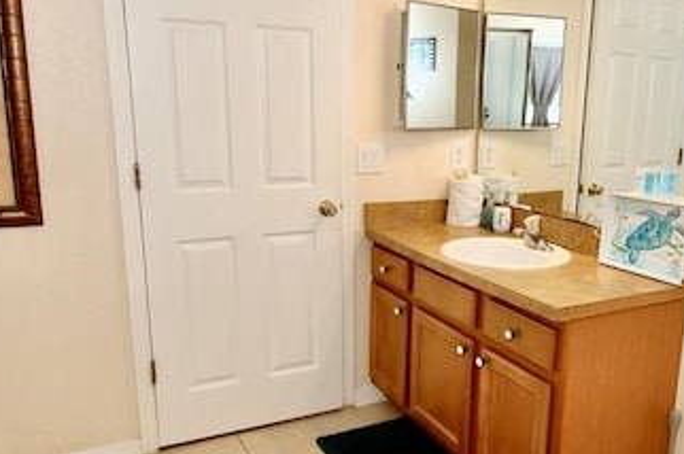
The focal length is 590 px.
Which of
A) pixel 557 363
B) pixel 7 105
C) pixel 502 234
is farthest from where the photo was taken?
pixel 502 234

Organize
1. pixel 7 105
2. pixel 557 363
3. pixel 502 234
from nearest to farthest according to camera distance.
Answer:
pixel 557 363
pixel 7 105
pixel 502 234

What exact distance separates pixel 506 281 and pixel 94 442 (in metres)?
1.65

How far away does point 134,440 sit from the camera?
7.80 feet

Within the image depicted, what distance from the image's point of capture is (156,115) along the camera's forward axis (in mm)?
2173

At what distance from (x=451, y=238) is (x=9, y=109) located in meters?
1.56

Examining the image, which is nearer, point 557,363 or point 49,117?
point 557,363

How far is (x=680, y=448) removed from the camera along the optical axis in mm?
1801

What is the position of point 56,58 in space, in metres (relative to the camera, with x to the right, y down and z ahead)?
(-0.90, -0.54, 2.04)

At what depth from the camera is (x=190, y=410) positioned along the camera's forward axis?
7.99ft

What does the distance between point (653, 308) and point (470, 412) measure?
686 millimetres

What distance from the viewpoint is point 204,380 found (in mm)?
2433

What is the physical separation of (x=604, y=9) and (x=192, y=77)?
147 centimetres

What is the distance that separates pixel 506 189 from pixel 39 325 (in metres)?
1.83

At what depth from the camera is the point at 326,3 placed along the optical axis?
2304 mm

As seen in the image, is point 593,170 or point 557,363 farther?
point 593,170

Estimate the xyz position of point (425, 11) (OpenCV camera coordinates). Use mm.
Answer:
(351, -875, 2391)

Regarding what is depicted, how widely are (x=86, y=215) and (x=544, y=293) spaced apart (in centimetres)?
155

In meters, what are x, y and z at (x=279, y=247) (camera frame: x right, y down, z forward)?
(-0.24, 0.08, 2.43)

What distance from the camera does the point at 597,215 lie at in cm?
205

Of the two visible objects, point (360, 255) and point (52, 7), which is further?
point (360, 255)

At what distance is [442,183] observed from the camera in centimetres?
265

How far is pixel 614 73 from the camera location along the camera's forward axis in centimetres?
196
